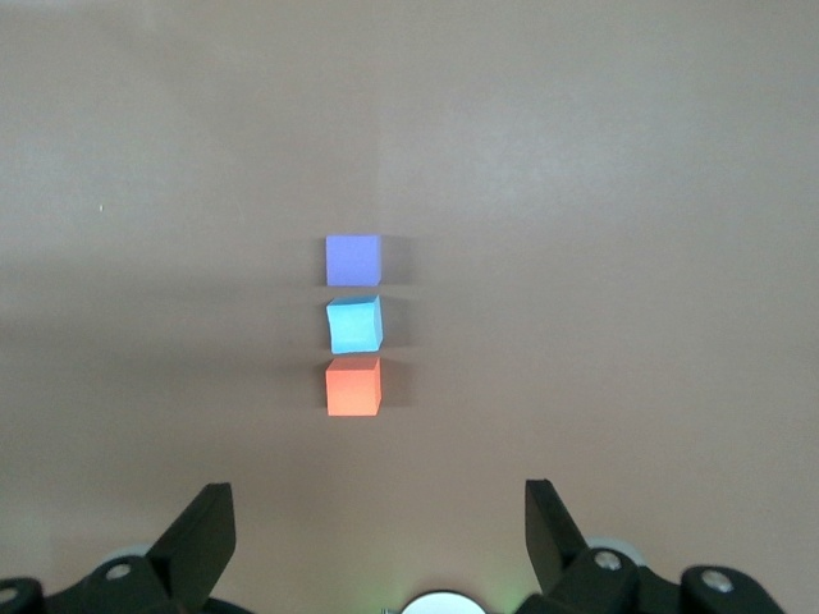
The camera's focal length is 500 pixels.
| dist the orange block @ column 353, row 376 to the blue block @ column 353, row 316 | 77 mm |
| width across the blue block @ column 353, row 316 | 62 mm |
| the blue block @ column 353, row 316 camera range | 609 mm |
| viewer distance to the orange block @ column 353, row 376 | 624 mm |
